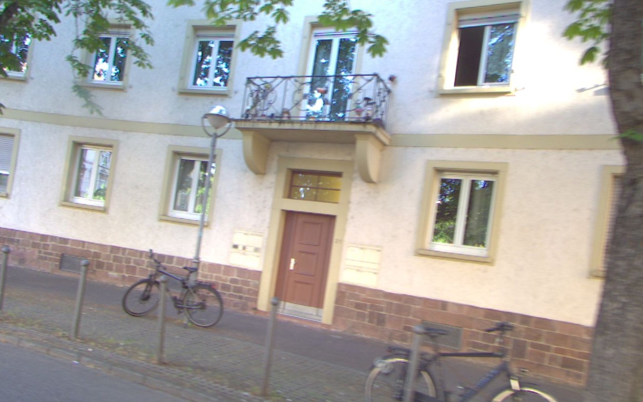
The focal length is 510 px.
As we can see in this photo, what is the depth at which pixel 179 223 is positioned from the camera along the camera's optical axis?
39.4ft

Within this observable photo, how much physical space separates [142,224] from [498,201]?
8231mm

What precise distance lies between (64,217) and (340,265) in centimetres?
753

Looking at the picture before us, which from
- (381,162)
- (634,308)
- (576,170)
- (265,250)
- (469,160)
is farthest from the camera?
(265,250)

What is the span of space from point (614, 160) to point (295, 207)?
600 cm

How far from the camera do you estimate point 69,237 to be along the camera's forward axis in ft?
42.3

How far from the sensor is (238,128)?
1085cm

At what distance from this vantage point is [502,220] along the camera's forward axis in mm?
9124

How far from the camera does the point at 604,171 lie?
841 centimetres

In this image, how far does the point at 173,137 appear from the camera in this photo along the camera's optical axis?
12428 mm

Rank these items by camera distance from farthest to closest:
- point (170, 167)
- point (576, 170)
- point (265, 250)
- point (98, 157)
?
point (98, 157) > point (170, 167) > point (265, 250) > point (576, 170)

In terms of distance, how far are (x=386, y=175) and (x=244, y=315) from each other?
413cm

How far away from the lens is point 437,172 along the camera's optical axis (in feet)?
32.8

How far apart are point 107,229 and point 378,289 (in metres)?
7.10

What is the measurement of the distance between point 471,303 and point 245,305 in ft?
15.9

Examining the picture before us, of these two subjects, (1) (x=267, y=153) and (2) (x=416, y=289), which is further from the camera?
(1) (x=267, y=153)

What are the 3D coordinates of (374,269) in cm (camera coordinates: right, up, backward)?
(106, -132, -1009)

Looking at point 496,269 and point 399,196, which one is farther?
point 399,196

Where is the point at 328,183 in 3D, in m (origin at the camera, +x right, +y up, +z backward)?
(0.19, 0.43, -13.49)

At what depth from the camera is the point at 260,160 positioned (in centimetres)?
1126

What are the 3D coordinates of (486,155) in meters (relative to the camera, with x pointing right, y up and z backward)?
(3.02, 0.78, -9.44)

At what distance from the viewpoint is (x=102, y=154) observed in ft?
44.5

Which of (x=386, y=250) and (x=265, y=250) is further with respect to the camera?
(x=265, y=250)
